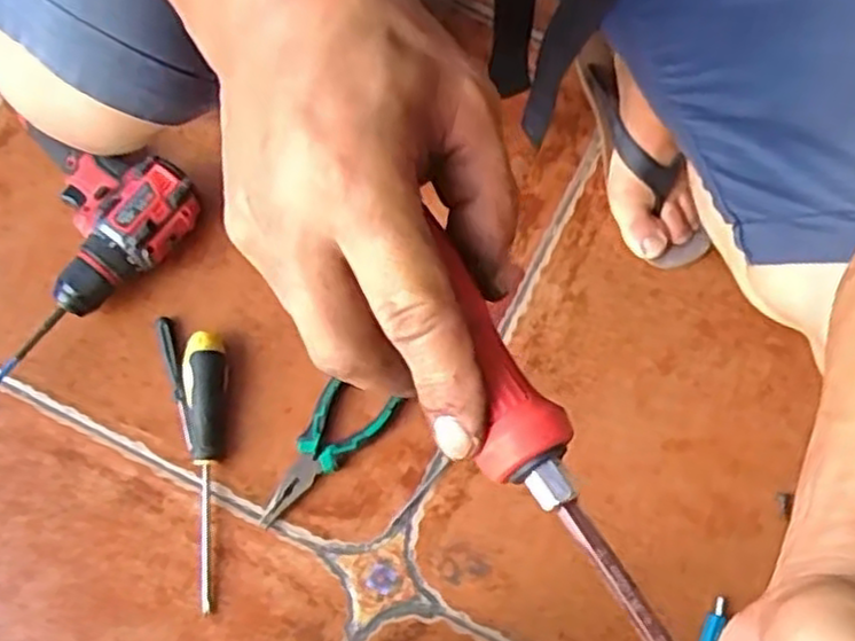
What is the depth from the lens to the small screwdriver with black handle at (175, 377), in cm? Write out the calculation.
Edges: (160, 315), (185, 448)
Actual size across the view ≈ 11.0 cm
Apparent size = √((185 − 160)² + (448 − 315)²) = 135 px
Focal length ≈ 810 px
Distance from the camera = focal length × actual size / apparent size = 810 × 11.0 / 135 = 66.0 cm
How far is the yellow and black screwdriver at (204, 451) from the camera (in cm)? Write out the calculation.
Edges: (204, 330), (204, 615)
Actual size across the view ≈ 22.6 cm
Apparent size = 615 − 330 = 285 px
Distance from the camera = focal length × actual size / apparent size = 810 × 22.6 / 285 = 64.2 cm
